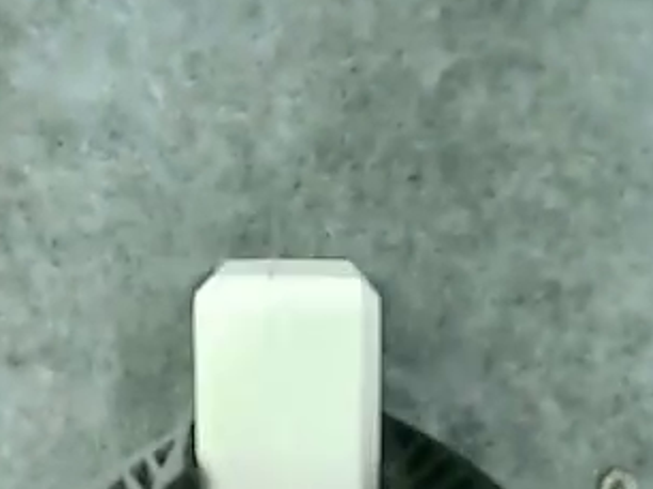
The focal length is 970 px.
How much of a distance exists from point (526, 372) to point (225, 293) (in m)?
0.049

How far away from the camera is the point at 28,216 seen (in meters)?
0.116

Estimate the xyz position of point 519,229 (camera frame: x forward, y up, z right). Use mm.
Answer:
(131, 2, 26)

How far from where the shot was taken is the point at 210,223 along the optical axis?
12.2 cm

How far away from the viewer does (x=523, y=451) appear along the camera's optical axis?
13.3cm

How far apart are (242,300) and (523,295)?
4.5cm

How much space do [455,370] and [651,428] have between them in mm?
30

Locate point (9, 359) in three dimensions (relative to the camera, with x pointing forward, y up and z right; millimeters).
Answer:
(115, -14, -38)

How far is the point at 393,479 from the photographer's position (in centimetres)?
10.9

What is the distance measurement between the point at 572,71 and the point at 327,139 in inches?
1.37

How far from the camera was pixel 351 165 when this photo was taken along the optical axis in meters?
0.126

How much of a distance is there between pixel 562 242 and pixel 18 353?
0.237ft

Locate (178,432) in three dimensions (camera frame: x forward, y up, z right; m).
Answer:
(0.117, -0.023, -0.018)

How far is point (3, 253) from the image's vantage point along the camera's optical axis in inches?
4.53

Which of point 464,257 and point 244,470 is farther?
point 464,257

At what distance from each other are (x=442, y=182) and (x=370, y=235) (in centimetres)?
1.2

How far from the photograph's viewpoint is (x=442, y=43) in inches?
5.02

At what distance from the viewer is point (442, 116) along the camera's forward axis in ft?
0.420

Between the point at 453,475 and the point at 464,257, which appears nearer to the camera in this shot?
the point at 453,475

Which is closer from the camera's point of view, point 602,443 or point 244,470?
point 244,470

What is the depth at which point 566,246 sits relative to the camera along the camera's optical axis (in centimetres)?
13.3
